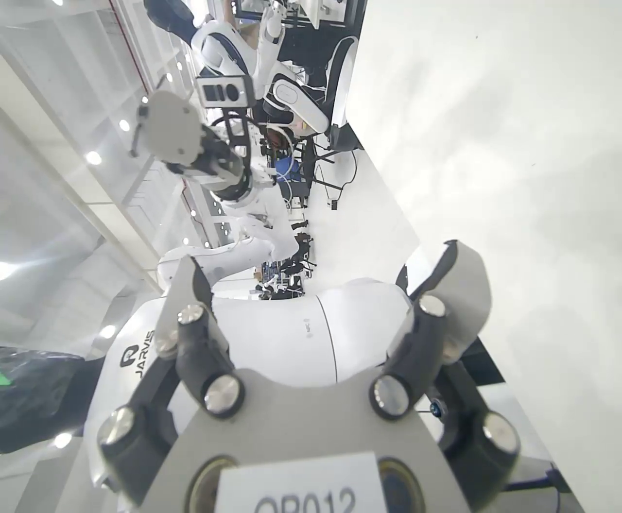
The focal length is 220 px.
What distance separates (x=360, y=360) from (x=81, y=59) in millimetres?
4781

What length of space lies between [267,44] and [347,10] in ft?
2.689

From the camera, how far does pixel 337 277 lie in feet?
8.181

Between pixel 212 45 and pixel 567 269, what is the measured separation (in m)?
1.465

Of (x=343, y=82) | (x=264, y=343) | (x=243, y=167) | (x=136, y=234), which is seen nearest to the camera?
(x=243, y=167)

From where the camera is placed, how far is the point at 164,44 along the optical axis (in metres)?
3.985

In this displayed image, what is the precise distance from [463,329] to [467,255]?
3.0 centimetres

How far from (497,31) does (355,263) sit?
187.0cm

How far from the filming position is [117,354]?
0.356m

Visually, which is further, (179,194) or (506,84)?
(179,194)

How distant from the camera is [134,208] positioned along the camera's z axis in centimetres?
335.1

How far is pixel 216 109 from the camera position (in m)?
0.285

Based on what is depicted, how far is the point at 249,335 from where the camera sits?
0.402 meters

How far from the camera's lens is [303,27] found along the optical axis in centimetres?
121.6

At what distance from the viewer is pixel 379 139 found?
1.345 ft

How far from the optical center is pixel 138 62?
3.539 meters

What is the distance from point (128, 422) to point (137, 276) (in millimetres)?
4999

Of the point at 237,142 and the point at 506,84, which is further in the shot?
the point at 237,142

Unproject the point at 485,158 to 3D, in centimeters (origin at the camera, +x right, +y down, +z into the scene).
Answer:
(15.1, -7.8, 20.6)

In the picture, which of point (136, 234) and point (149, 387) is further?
point (136, 234)

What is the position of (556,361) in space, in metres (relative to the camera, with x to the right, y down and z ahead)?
(0.168, 0.089, 0.159)

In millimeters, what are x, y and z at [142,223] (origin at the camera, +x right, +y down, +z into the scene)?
(-2987, -266, 3499)

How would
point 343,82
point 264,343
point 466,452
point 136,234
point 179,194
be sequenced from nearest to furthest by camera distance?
point 466,452, point 264,343, point 343,82, point 136,234, point 179,194
